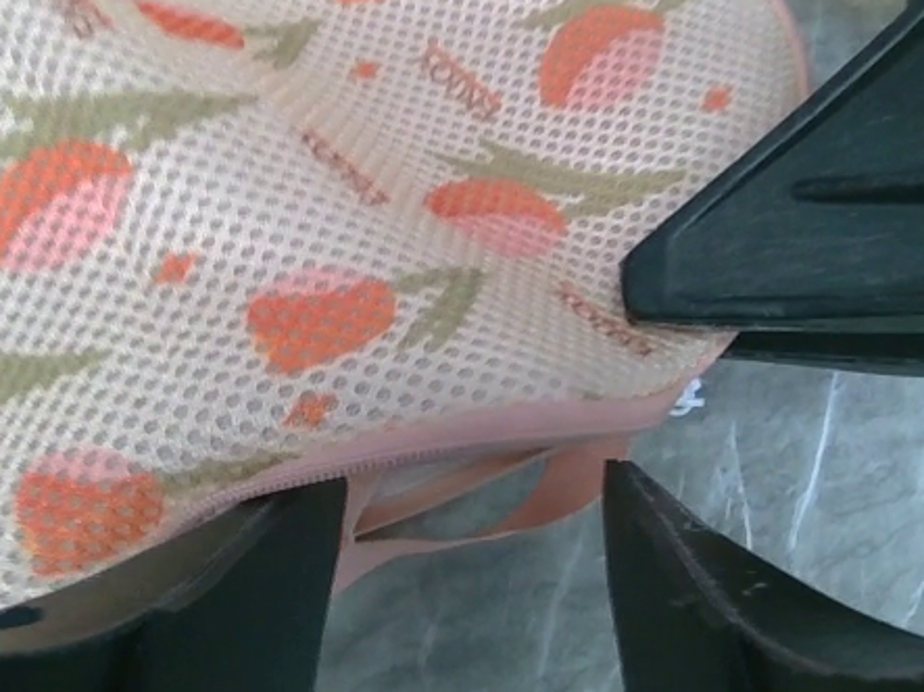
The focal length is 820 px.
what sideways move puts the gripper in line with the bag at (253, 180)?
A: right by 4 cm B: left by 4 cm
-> B
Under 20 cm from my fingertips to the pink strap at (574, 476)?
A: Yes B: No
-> A
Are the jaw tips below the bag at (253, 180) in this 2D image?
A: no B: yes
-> B
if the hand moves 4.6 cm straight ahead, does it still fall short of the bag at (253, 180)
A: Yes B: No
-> B
